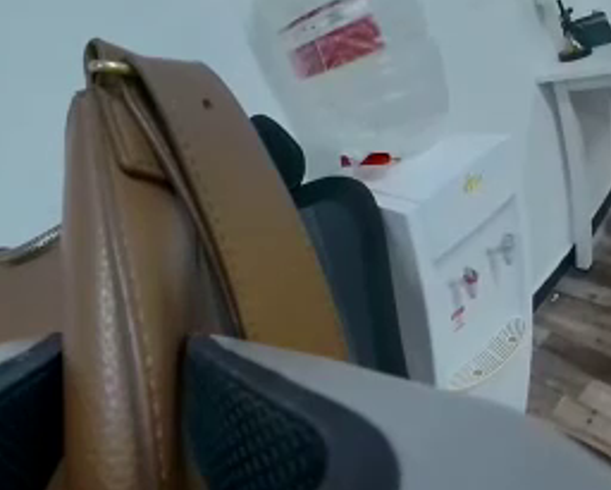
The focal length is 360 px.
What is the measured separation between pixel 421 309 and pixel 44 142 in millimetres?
734

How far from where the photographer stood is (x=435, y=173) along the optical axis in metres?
0.637

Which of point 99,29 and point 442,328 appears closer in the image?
point 99,29

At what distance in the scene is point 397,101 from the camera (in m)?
0.617

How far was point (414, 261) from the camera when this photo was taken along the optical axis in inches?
24.65

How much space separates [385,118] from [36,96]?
63.6cm

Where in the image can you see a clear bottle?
[340,25]

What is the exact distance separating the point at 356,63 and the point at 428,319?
17.09 inches

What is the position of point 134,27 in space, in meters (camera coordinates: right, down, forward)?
(-0.296, -0.418, 0.554)

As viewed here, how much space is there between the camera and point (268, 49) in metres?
0.696

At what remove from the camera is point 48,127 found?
0.516m

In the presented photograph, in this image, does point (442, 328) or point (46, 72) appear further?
point (442, 328)

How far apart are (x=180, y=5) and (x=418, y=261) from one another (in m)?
0.637

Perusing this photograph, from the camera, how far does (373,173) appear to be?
66.8 centimetres

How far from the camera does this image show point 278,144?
1.762 ft

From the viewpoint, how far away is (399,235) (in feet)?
2.032

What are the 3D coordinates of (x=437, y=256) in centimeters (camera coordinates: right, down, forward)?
(21.5, 2.3, 64.2)
